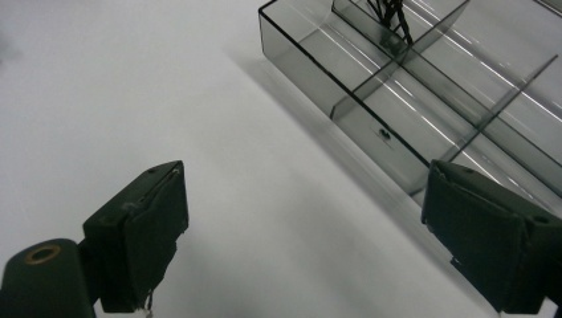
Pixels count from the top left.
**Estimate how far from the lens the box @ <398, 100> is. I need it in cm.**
18.0cm

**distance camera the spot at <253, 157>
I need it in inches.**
6.7in

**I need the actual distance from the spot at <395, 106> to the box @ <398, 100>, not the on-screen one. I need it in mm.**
5mm

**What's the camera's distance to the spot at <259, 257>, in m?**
0.150m

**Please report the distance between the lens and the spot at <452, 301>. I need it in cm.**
14.2cm

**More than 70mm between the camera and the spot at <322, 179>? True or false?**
true

